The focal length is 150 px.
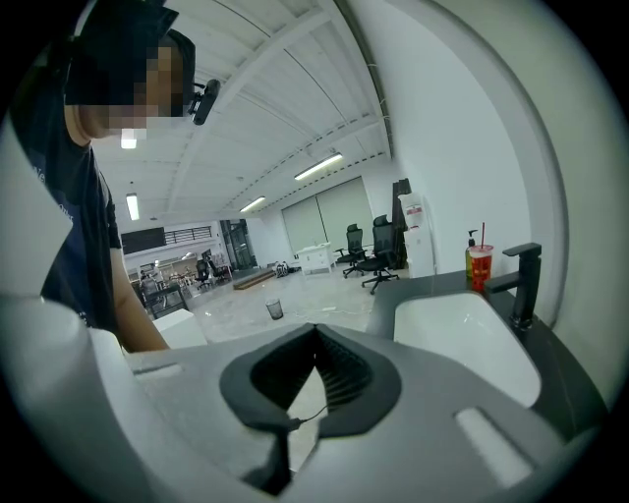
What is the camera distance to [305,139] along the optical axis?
2228 millimetres

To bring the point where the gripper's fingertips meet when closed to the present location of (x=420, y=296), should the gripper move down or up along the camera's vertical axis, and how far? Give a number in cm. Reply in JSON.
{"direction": "down", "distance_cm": 11.1}

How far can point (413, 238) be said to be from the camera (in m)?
1.58

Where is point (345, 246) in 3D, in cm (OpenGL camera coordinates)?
(90.6, 15.6, -447.4)

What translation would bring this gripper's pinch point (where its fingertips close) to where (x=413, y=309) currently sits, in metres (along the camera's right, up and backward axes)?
(0.320, -0.136, -0.303)

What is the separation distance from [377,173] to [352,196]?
968 mm

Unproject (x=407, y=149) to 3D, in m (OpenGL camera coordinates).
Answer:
(1.175, 1.304, -1.506)

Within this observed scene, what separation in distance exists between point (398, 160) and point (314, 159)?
185.5cm

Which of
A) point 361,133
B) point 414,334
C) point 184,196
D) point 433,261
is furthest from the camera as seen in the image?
point 184,196

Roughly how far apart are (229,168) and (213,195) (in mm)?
1194

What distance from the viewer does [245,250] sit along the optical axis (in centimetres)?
492.7

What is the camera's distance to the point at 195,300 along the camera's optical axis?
3.67m

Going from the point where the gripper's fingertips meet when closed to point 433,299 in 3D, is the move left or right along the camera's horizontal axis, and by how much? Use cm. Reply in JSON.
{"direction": "right", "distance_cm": 41.0}

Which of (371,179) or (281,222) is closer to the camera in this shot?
(371,179)

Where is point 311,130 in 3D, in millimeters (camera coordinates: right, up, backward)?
(-78, 1977, -2025)

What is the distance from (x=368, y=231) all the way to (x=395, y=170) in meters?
1.83

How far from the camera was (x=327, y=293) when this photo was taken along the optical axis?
2.67 meters

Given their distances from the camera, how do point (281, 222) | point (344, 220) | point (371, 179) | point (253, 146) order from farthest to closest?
point (281, 222)
point (344, 220)
point (371, 179)
point (253, 146)

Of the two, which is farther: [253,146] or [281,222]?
[281,222]

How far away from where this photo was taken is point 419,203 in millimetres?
1505

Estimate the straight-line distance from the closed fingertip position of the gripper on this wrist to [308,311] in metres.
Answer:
2.25

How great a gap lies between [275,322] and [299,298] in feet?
2.60

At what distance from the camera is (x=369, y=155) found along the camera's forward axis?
336.3 centimetres

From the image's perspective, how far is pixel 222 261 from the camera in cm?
481.9

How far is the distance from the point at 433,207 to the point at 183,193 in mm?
4297

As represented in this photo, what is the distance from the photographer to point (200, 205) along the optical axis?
3398mm

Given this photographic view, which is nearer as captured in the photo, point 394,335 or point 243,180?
point 394,335
